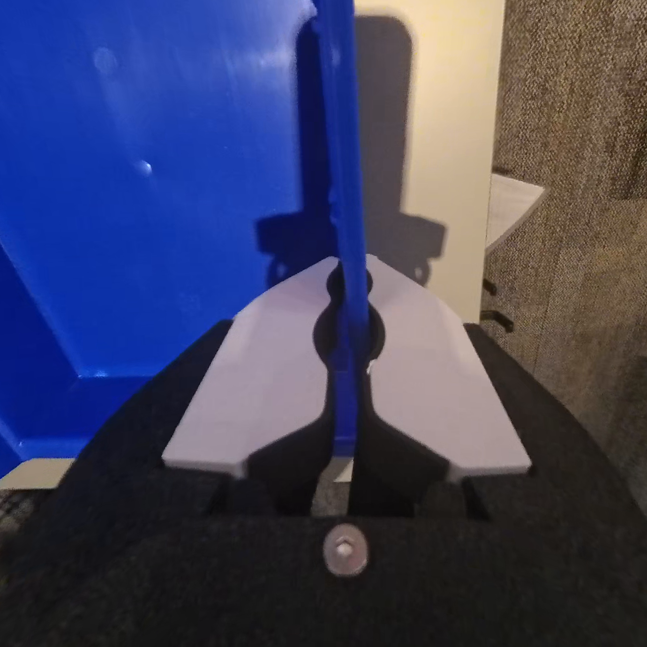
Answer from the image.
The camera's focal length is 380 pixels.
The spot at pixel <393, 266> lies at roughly 0.197 m from the camera.
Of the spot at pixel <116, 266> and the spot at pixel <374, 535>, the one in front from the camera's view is the spot at pixel <374, 535>.
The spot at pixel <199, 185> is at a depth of 0.178 m.
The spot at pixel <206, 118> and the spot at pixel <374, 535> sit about 0.169 m from each other.
